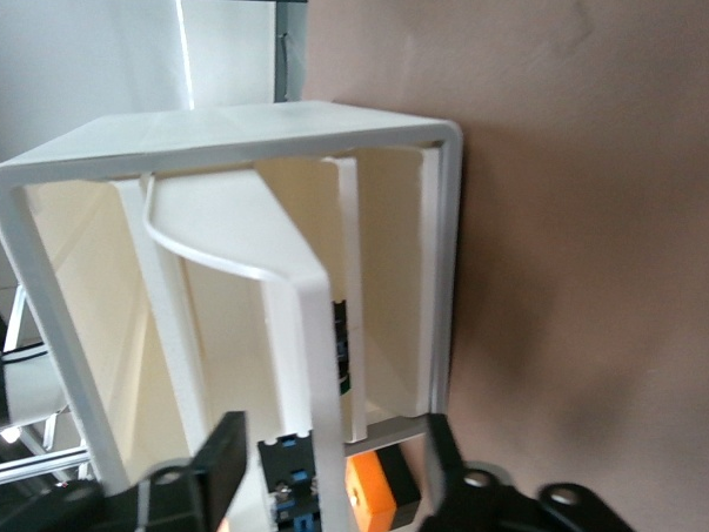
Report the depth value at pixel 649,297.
208 millimeters
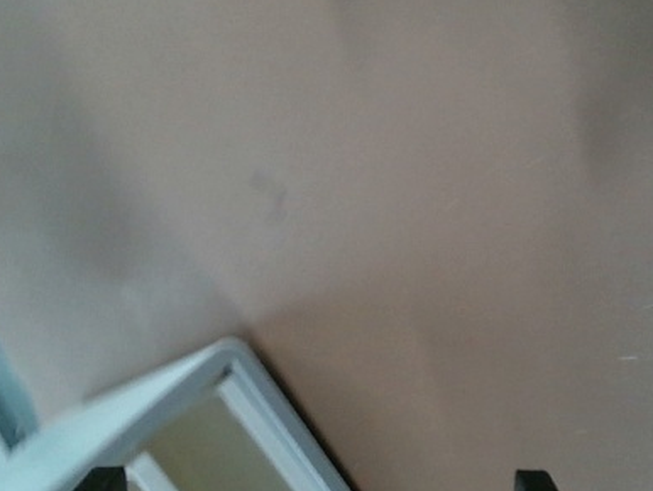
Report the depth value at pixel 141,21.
314 millimeters
